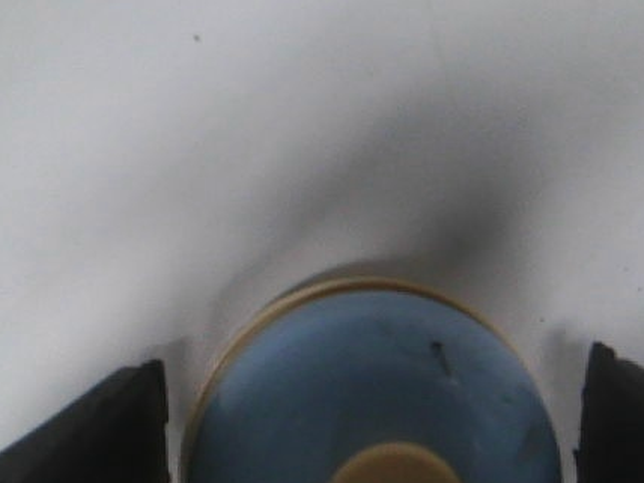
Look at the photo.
The picture puts the spot at pixel (592,21) at a depth of 14.2 cm.
Between the spot at pixel (230,370) and the spot at pixel (112,346), the one closer to the camera is the spot at pixel (230,370).
The distance between the lens and the spot at pixel (510,360) is 11.3 cm.
Seen from the camera, the spot at pixel (140,68) lies at a depth of 14.1 cm.
